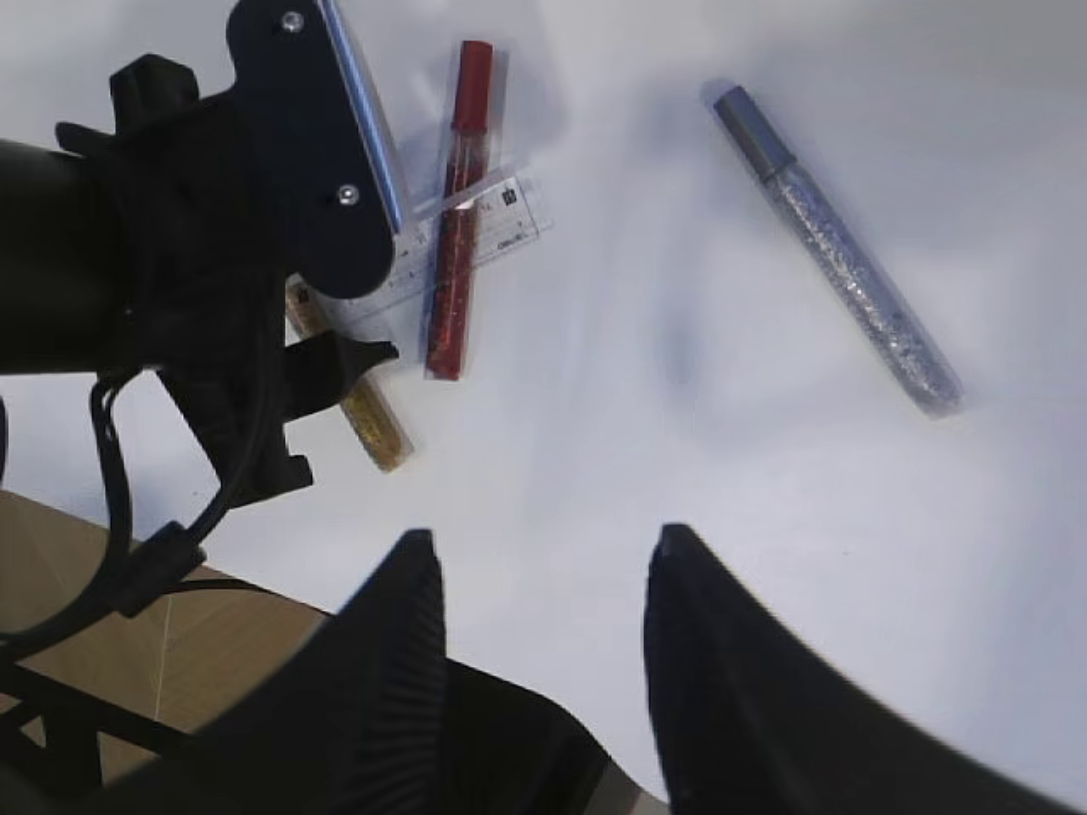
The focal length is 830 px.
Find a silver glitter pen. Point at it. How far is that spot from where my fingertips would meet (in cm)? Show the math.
Where the fingertips would meet: pixel (539, 549), depth ≈ 12.1 cm
Silver glitter pen: pixel (841, 255), depth ≈ 27.8 cm
Forward = object depth − fingertip depth = 27.8 − 12.1 = 15.7 cm
Right of the fingertips ≈ 9.9 cm
Down from the fingertips ≈ -6.5 cm
Distance = √(forward² + right² + down²) = √(15.7² + 9.9² + (-6.5)²) = 19.7 cm
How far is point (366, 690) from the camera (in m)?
0.077
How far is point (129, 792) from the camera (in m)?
0.062
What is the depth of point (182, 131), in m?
0.202
